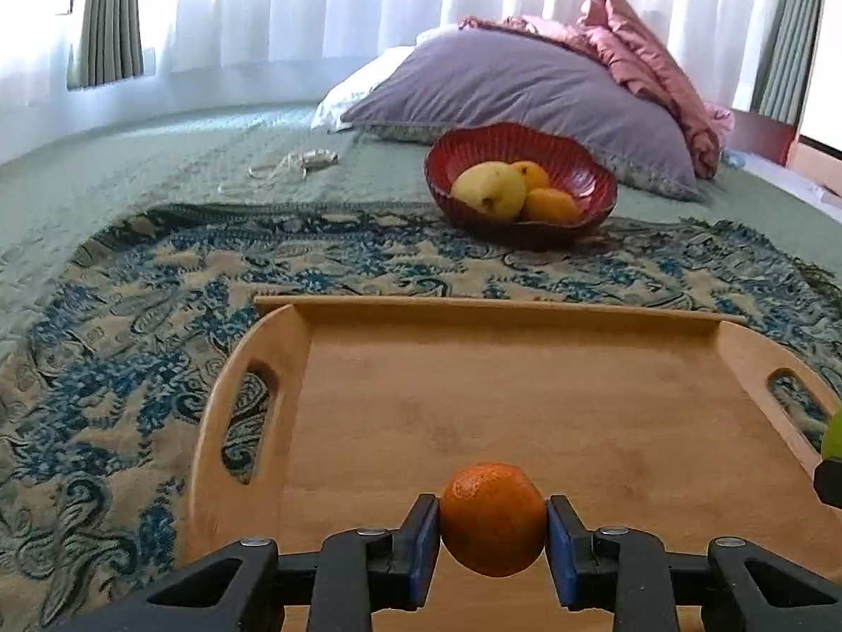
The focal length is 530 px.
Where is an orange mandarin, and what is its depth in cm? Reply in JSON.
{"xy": [492, 518], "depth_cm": 13.8}
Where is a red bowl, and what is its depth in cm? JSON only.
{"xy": [577, 173], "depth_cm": 59.7}
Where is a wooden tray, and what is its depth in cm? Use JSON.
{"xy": [499, 393], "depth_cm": 31.0}
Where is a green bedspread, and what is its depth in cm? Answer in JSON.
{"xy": [72, 180], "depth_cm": 69.3}
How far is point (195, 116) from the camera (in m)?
1.205
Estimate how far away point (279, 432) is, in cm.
25.0
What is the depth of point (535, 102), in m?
0.854
